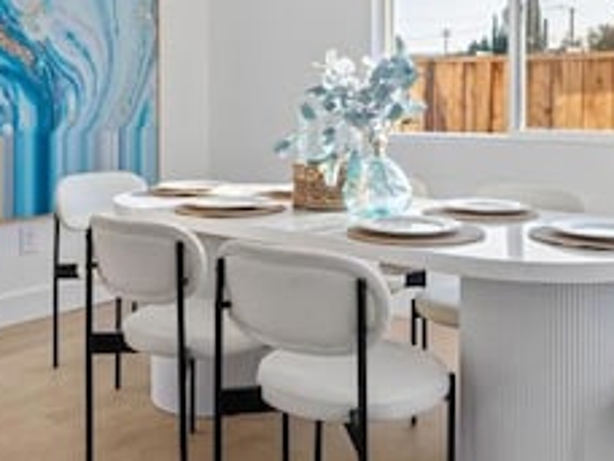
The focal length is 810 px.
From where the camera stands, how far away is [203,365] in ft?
9.82

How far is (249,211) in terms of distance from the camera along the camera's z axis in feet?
8.49

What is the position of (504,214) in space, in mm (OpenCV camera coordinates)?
(612, -58, 2498)

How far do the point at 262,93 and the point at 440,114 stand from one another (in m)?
1.17

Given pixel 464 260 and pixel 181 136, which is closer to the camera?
pixel 464 260

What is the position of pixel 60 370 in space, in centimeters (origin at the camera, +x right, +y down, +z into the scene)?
(-100, 55, 354)

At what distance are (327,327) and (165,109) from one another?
3.30 m

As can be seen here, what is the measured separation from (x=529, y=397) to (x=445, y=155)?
2.17 meters

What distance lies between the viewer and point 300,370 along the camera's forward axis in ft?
6.67

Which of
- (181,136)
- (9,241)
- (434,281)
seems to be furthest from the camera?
(181,136)

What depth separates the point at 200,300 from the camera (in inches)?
106

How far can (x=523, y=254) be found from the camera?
6.22ft

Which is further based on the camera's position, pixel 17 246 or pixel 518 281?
pixel 17 246

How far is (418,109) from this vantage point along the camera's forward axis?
2421mm

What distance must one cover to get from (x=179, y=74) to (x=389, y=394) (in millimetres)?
3409

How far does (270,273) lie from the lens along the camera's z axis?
1840mm

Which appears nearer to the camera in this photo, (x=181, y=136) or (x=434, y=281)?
(x=434, y=281)

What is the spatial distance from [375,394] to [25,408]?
1728 mm

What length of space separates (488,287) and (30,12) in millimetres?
2991

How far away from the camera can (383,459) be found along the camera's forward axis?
2.69 meters

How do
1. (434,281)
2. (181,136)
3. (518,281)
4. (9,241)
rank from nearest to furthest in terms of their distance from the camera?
(518,281) → (434,281) → (9,241) → (181,136)

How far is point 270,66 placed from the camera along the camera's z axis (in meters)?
4.70

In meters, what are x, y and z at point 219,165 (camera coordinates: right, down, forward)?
(-0.53, -0.42, 5.08)
